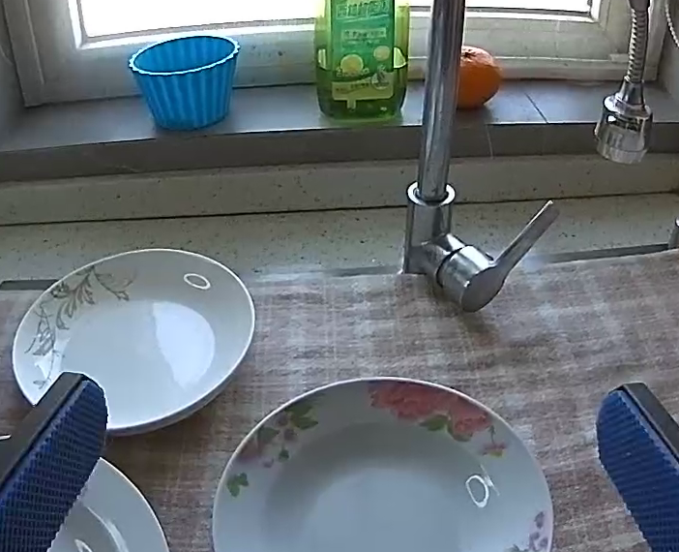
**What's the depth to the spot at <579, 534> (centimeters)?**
31.3

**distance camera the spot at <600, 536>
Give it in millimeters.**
310

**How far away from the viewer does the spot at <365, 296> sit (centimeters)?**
47.2

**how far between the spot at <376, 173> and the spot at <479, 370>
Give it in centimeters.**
25.7

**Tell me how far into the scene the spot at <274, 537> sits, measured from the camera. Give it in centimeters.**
30.8

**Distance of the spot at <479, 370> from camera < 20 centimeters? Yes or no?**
no

